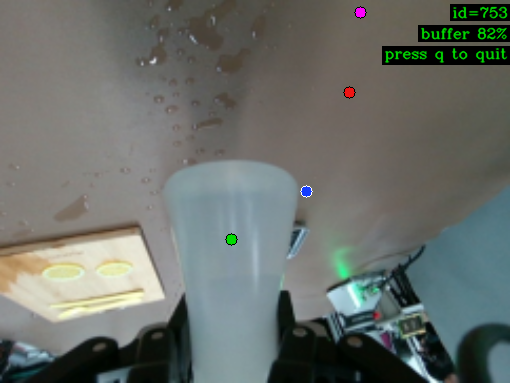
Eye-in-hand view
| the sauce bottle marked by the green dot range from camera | 12cm |
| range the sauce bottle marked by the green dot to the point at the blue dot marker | 41cm |
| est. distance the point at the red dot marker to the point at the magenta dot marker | 9cm |
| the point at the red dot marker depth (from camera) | 35cm |
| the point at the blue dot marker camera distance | 52cm |
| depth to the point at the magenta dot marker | 28cm |
